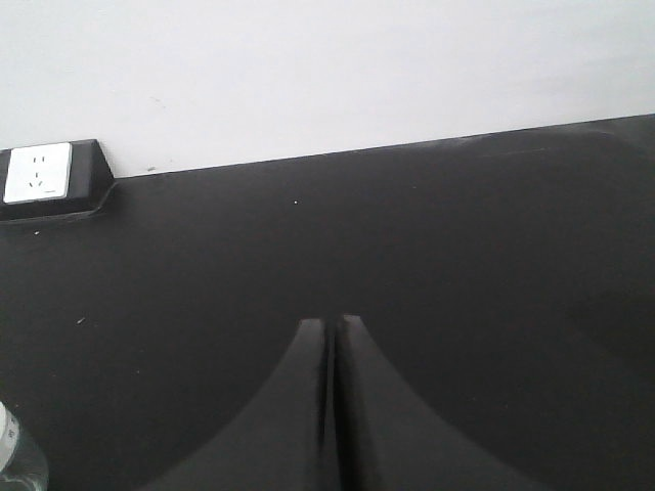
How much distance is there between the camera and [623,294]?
18.63 inches

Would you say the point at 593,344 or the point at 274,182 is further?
the point at 274,182

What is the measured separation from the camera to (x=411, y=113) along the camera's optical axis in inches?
28.95

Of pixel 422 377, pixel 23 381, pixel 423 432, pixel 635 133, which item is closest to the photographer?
pixel 423 432

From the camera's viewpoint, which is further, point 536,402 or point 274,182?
point 274,182

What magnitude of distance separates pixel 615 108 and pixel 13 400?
0.821 meters

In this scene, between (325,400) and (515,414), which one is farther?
(515,414)

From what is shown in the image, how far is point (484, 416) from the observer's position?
15.21 inches

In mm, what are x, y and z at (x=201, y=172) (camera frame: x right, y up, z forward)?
(-192, 87, 764)

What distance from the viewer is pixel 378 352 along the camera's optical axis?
0.103m

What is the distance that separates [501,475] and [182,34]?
27.11 inches

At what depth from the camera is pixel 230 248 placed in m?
0.600

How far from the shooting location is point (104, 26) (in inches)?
25.52

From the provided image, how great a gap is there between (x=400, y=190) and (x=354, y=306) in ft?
0.707

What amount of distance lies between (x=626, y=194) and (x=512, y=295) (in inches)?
9.02

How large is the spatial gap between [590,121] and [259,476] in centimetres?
81.2

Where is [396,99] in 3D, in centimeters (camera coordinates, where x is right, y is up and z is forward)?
(9.6, 18.5, 72.3)

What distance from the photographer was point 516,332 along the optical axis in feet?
1.471

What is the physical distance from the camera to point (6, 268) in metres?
0.615

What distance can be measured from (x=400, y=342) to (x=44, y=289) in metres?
0.403

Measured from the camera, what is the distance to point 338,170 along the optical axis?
720 mm

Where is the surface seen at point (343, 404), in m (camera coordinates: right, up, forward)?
(0.003, -0.032, 0.093)

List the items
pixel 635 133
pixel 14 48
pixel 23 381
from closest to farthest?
pixel 23 381 < pixel 14 48 < pixel 635 133
